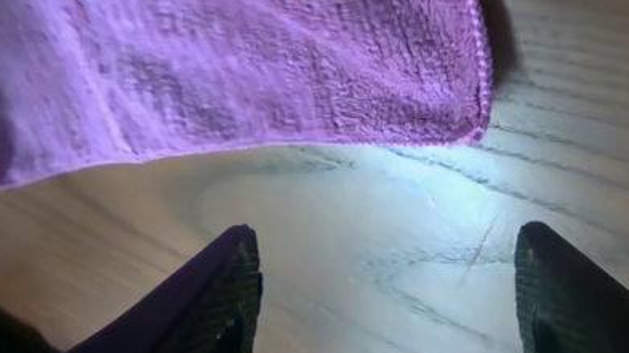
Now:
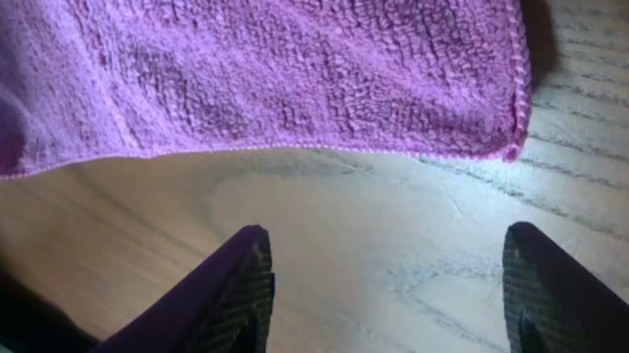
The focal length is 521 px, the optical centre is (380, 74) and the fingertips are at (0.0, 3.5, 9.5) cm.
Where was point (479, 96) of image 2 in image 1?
[449, 90]
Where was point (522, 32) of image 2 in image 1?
[484, 32]
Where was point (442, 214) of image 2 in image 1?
[416, 203]
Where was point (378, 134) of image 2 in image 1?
[360, 129]
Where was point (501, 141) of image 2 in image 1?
[468, 127]
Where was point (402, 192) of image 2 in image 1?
[380, 184]
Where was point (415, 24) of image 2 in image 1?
[393, 28]
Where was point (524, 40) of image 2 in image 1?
[486, 39]
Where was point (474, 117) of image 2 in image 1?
[445, 110]
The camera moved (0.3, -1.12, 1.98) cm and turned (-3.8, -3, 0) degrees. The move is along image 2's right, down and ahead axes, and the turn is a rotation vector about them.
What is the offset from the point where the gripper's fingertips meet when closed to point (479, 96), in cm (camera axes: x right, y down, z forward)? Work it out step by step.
Same point in image 1: (449, 90)
Lens distortion: small
Corrected for the turn = (449, 90) rotated by (3.8, 3, 0) degrees = (477, 55)
Parallax in y = 55 - 96 = -41 px
Pixels from centre = 55 - 74 = -19 px
Depth = (focal length * move down - pixels from centre * move ahead) / parallax = (521 * (-1.12) - (-19) * 1.98) / (-41) = (-583.52 - (-37.62)) / (-41) = -545.9 / (-41) = 13.3 cm
Right of the camera = (x - centre x) * depth / focal length = (479 - 380) * 13.3 / 521 = 2.5 cm
Down from the camera = (y - centre y) * depth / focal length = (96 - 74) * 13.3 / 521 = 0.6 cm
From the fingertips = (right, down, depth) - fingertips = (2.5, 0.6, 13.3) - (0.0, 3.5, 9.5) = (2.5, -2.9, 3.8) cm
Is that point where the fingertips would close? no
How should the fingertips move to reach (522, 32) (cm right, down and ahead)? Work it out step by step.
Same point in image 1: (484, 32)
Lens distortion: small
Corrected for the turn = (484, 32) rotated by (3.8, 3, 0) degrees = (514, -4)
Parallax in y = -4 - 32 = -36 px
Pixels from centre = -4 - 74 = -78 px
Depth = (focal length * move down - pixels from centre * move ahead) / parallax = (521 * (-1.12) - (-78) * 1.98) / (-36) = (-583.52 - (-154.44)) / (-36) = -429.08 / (-36) = 11.9 cm
Right of the camera = (x - centre x) * depth / focal length = (522 - 380) * 11.9 / 521 = 3.2 cm
Down from the camera = (y - centre y) * depth / focal length = (32 - 74) * 11.9 / 521 = -1.0 cm
From the fingertips = (right, down, depth) - fingertips = (3.2, -1.0, 11.9) - (0.0, 3.5, 9.5) = (3.2, -4.5, 2.4) cm
Is that point where the fingertips would close? no
